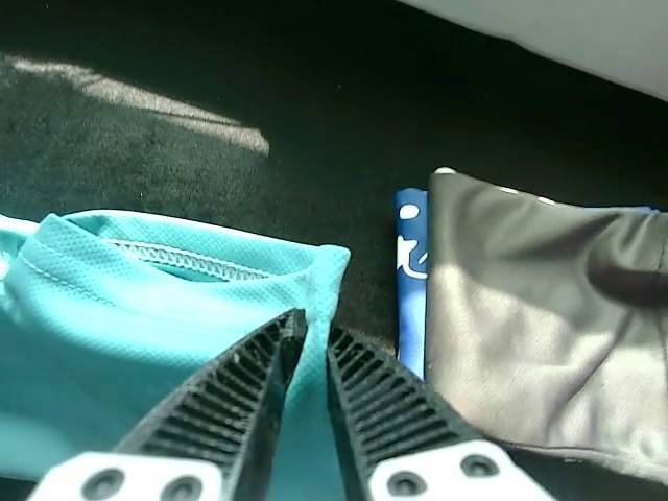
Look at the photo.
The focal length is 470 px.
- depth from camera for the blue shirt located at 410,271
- 269mm.
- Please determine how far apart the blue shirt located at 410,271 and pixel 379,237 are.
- 53mm.
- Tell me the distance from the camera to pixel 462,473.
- 76mm.
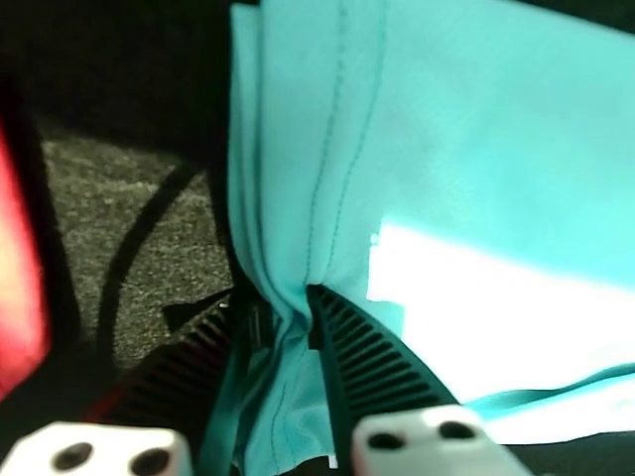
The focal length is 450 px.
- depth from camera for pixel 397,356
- 96mm.
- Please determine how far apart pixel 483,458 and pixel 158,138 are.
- 99mm.
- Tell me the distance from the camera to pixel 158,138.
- 115mm.
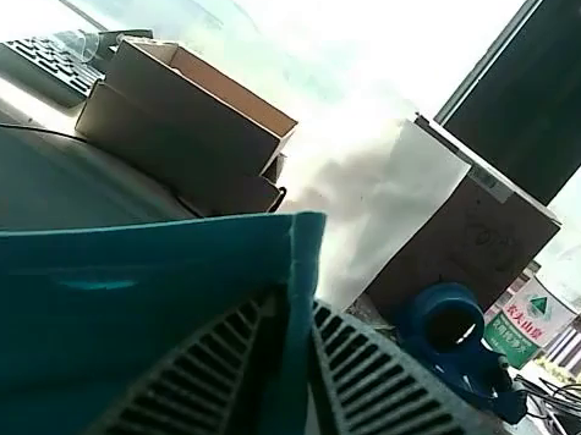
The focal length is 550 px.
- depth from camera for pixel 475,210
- 638mm.
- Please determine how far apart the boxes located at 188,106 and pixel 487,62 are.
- 541mm.
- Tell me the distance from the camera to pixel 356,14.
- 923mm.
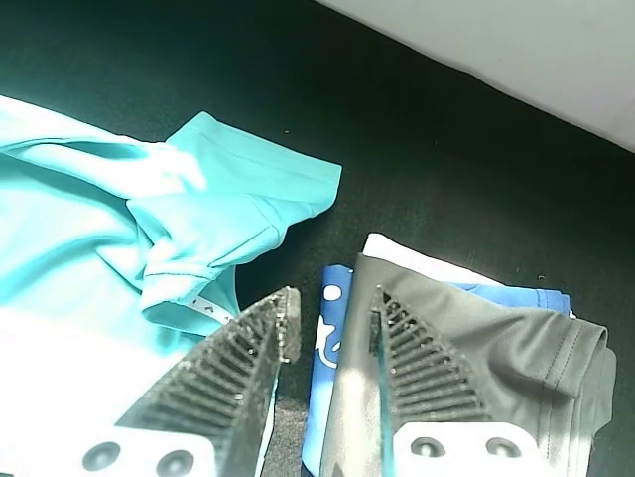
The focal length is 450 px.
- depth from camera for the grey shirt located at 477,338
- 285mm.
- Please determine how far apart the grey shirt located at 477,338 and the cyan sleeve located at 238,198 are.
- 173mm.
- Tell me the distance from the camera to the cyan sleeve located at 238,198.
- 275mm.
